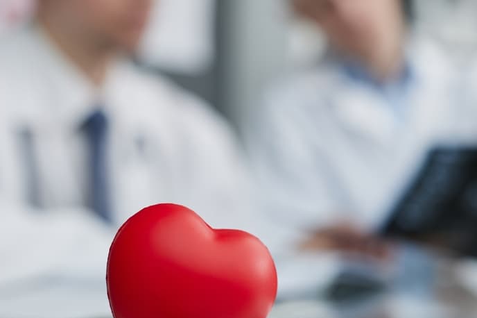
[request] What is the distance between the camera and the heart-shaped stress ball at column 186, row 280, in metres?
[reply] 0.531 metres
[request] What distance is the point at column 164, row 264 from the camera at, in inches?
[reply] 20.9 inches
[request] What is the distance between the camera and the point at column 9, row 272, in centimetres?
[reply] 79.4 centimetres
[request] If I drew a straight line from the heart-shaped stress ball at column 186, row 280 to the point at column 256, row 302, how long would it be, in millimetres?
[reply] 35 millimetres
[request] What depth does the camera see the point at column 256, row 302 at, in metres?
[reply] 0.536 metres
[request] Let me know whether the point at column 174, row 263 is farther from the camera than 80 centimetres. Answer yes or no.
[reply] No
